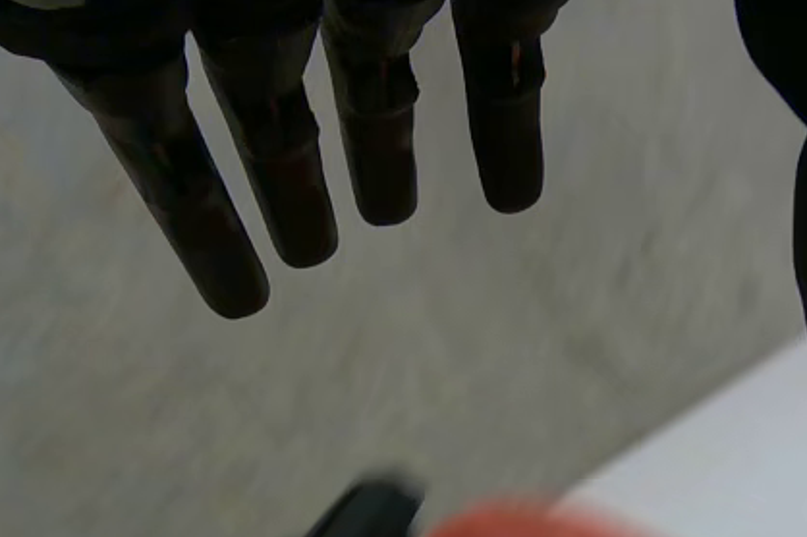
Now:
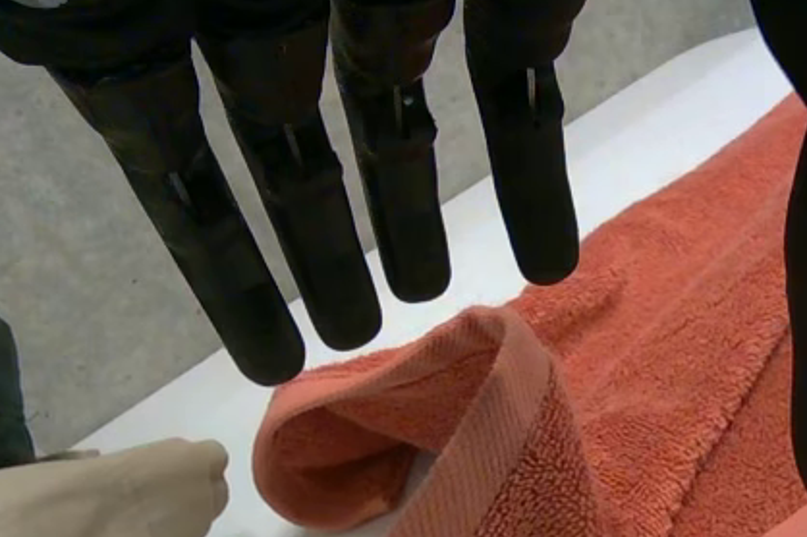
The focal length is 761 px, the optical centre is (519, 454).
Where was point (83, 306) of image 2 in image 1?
[454, 452]
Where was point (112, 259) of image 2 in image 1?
[483, 409]
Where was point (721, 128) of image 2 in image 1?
out of view
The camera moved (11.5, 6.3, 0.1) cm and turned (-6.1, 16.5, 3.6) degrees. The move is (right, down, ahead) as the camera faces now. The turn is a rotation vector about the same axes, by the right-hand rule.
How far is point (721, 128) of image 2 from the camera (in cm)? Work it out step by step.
Same point in image 1: out of view, so can't triangulate
Estimated depth ≈ 56.5 cm
